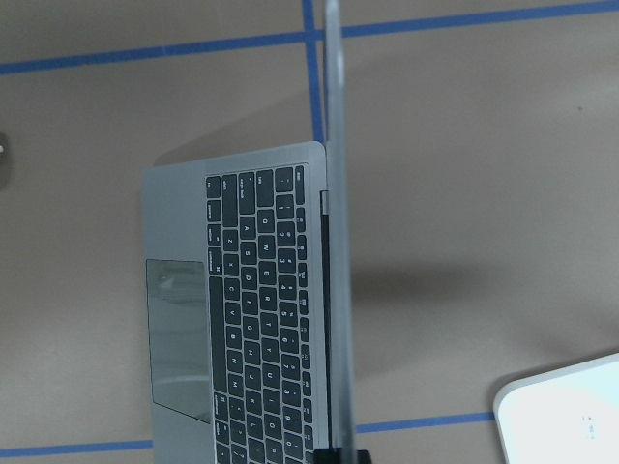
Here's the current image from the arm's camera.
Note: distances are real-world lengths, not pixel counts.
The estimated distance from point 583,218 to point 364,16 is 0.286 meters.
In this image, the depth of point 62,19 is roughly 0.420 meters.
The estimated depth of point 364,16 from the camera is 0.413 meters.
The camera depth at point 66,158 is 0.440 meters.
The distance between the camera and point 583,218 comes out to 0.436 meters.
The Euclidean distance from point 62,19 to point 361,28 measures 0.281 meters.
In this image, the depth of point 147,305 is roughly 0.457 meters.
